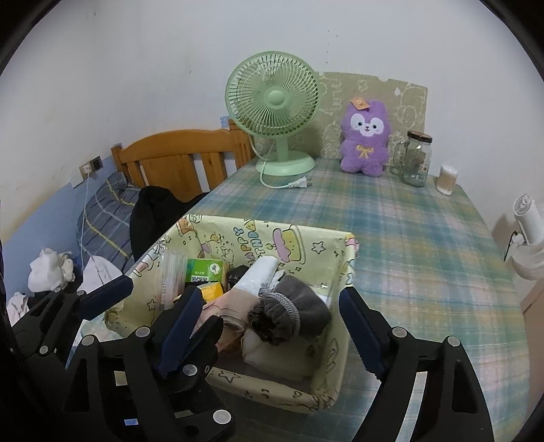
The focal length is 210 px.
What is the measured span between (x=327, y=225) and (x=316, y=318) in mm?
236

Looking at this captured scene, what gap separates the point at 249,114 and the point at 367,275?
0.401 m

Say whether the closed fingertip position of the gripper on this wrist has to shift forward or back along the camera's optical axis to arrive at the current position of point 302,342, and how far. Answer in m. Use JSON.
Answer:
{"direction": "forward", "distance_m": 0.031}

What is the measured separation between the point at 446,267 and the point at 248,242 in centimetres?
31.2

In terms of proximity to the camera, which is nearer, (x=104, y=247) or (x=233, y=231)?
(x=233, y=231)

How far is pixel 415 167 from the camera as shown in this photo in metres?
0.427

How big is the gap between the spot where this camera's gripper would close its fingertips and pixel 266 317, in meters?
0.028

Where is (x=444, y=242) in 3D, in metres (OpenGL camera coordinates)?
(0.323, -0.015, -0.289)

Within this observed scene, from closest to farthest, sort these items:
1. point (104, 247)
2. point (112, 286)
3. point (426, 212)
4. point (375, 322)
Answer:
1. point (375, 322)
2. point (112, 286)
3. point (426, 212)
4. point (104, 247)

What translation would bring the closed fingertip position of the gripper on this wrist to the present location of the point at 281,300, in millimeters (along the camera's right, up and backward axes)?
(7, -11, -16)

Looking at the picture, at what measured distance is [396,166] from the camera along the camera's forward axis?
0.548 meters

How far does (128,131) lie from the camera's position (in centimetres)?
84.2

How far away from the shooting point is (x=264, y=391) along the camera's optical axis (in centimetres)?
9.2

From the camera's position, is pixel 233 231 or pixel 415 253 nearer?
pixel 233 231

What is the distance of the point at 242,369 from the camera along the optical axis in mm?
180

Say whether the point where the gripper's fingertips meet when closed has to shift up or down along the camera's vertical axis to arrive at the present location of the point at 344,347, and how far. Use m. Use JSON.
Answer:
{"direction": "down", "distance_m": 0.033}

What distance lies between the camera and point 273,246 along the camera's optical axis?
220 mm

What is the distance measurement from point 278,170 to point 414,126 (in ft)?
1.444

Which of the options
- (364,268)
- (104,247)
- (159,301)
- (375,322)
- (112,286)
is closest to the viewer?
(375,322)

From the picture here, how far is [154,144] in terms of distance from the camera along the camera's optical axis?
813mm

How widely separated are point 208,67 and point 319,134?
0.464 m

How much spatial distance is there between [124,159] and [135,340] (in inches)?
50.93

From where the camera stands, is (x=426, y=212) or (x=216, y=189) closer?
(x=426, y=212)

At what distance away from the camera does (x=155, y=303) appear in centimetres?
18.9

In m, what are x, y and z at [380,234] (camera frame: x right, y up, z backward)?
(0.190, -0.001, -0.326)

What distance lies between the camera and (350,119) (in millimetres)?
473

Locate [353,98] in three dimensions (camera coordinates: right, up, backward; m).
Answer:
(0.241, 0.392, -0.480)
